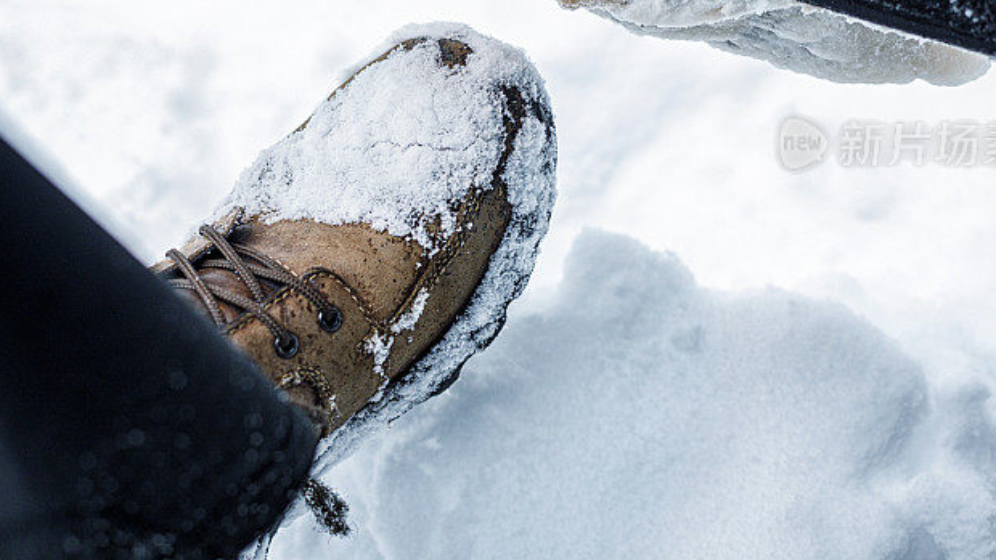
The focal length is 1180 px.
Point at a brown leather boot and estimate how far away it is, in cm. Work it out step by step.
Position in the image: (383, 231)
Edges: (273, 379), (518, 52)
Size in pixels = √((518 − 273)² + (379 − 52)²) = 409 px
True size ≈ 18.0 cm
Distance = focal length × true size ÷ size in pixels = 1180 × 18.0 ÷ 409 = 51.9 cm
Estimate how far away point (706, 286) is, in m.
0.547
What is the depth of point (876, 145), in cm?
56.0
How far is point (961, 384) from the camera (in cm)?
50.8
